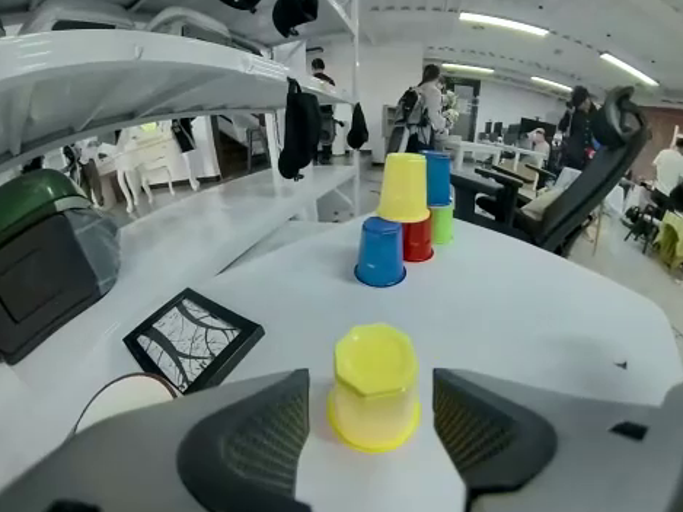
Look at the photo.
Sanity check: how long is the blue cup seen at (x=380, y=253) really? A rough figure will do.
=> 0.09 m.
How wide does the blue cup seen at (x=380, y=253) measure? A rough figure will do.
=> 0.06 m.
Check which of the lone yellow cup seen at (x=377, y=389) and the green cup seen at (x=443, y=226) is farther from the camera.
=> The green cup.
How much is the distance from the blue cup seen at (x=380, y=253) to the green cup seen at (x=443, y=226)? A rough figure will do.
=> 0.16 m.
